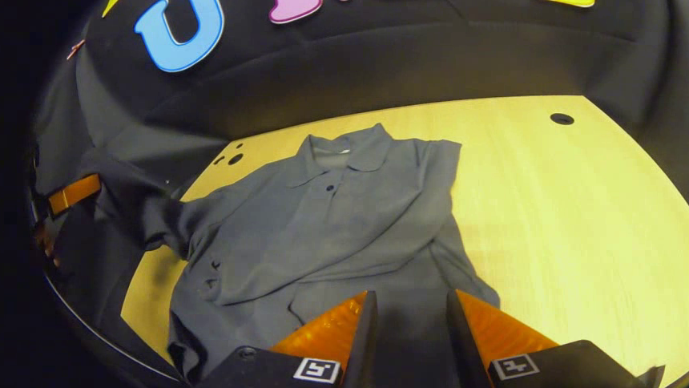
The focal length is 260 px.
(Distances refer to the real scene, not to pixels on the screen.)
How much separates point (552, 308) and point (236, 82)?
773mm

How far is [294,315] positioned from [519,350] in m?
0.251

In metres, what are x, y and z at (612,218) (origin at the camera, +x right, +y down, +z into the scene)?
(0.333, 0.041, 0.190)

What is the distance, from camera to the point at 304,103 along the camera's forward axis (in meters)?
0.629

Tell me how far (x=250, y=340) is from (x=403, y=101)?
2.031 feet

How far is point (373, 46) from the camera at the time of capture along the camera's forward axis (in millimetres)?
448

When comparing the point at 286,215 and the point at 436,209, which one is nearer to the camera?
the point at 436,209

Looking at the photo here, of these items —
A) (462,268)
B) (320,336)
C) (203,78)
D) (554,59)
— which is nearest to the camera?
(320,336)

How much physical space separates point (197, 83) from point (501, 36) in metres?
0.744

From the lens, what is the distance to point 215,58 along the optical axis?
1.623 feet

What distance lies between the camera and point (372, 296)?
0.473 feet

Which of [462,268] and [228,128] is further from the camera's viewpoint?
[228,128]

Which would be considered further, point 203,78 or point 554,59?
point 203,78

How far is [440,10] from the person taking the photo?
341mm

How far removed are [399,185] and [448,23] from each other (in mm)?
373

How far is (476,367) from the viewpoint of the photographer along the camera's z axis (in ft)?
0.206

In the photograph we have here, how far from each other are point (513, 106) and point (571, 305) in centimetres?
50.4

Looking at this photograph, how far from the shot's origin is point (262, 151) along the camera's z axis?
0.682 meters

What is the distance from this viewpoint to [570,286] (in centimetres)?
17.1

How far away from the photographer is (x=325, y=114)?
2.162 ft

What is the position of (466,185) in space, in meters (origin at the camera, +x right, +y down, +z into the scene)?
(0.174, -0.013, 0.339)

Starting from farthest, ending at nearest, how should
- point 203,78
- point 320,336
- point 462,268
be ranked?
point 203,78
point 462,268
point 320,336

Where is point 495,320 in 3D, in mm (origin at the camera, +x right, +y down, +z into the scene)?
(67, 70, 93)
